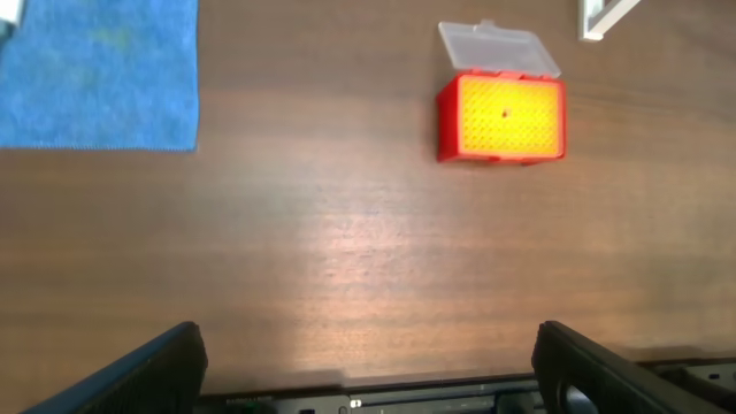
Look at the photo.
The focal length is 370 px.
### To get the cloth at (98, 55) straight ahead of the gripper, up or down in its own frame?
up

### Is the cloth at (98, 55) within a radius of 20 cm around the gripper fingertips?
no

